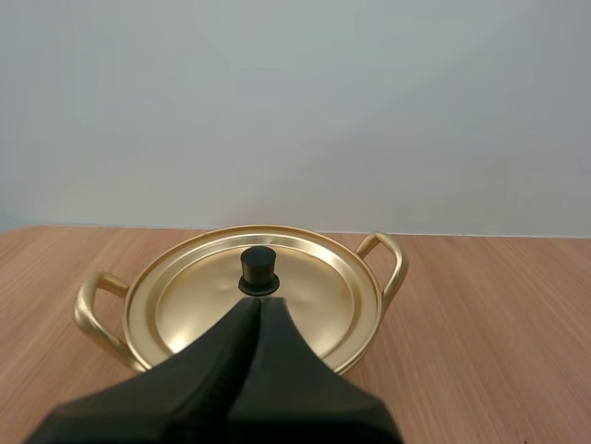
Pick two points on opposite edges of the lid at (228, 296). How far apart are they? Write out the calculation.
True size: about 16.5 cm
Edges: (127, 294), (380, 300)
Size in pixels = sqrt((380 - 127)^2 + (300 - 294)^2) = 253 px
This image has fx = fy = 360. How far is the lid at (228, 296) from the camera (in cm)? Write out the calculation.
Depth = focal length * true size / size in pixels = 360 * 16.5 / 253 = 23.5 cm
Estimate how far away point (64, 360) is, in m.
0.273
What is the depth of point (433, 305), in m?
0.338
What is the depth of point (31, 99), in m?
0.373
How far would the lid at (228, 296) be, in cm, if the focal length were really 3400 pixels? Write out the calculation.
Depth = focal length * true size / size in pixels = 3400 * 16.5 / 253 = 221.7 cm
